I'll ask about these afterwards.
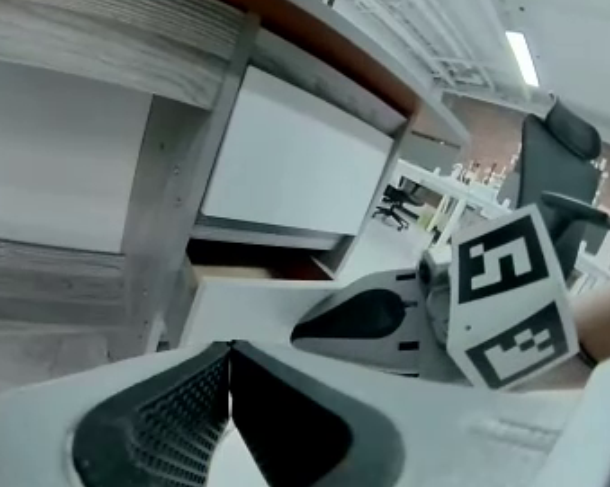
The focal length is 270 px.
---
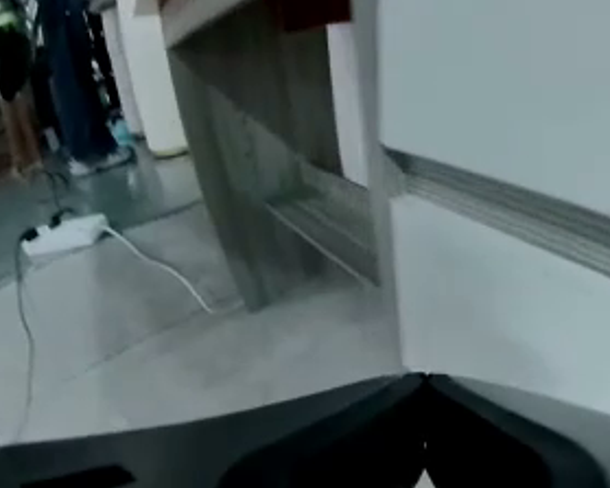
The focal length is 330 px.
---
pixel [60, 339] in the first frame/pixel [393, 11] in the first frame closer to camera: pixel [60, 339] in the first frame
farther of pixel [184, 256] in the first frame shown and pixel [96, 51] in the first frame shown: pixel [184, 256] in the first frame shown
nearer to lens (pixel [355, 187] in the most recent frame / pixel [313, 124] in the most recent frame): pixel [355, 187] in the most recent frame
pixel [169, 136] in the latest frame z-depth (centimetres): 136
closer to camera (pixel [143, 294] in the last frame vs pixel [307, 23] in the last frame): pixel [307, 23] in the last frame
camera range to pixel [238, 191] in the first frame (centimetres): 22
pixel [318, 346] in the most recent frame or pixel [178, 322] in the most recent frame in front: pixel [318, 346] in the most recent frame
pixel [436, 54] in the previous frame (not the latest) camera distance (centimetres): 372
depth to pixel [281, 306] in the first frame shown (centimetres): 23
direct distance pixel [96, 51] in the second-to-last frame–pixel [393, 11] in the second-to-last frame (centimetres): 438
